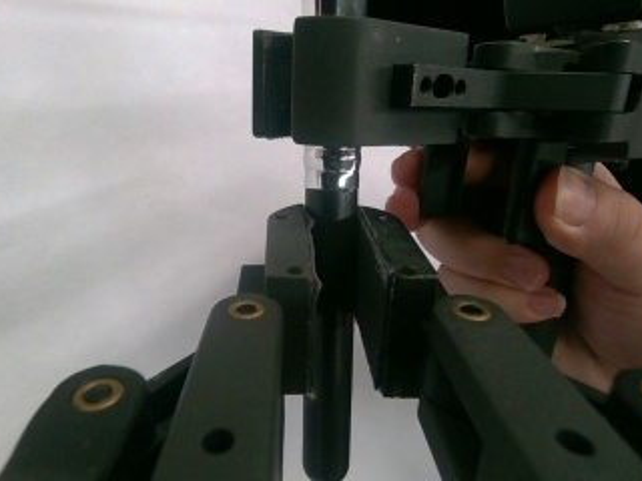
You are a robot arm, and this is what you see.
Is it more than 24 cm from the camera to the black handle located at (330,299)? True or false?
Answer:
false
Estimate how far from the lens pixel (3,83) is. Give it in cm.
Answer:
Estimated at 15.5 cm.
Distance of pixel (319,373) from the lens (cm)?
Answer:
Around 9.9 cm.
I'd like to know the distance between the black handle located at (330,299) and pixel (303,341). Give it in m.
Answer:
I'd say 0.020 m.
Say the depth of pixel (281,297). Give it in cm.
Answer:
The camera is 7.6 cm from pixel (281,297).
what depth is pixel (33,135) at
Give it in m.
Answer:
0.154 m or so.
